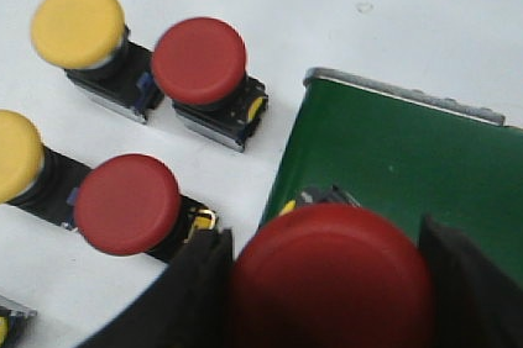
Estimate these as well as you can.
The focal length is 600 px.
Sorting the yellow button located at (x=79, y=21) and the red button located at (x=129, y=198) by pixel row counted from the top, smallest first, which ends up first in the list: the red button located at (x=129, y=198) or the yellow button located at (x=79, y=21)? the yellow button
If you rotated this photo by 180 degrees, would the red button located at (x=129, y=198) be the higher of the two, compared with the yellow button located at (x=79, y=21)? yes
